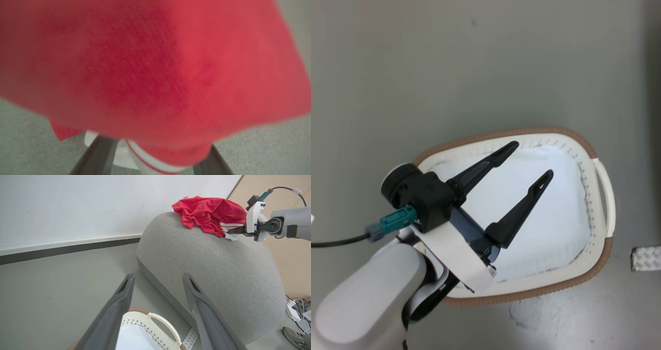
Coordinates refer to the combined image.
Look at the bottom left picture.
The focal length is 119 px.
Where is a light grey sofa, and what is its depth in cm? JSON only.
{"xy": [206, 264], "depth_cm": 37.2}
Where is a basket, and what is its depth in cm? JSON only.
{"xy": [148, 318], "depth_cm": 33.0}
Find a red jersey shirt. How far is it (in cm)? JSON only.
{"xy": [209, 211], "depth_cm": 39.4}
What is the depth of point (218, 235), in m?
0.414
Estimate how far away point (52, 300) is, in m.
0.378
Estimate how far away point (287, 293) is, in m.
1.317
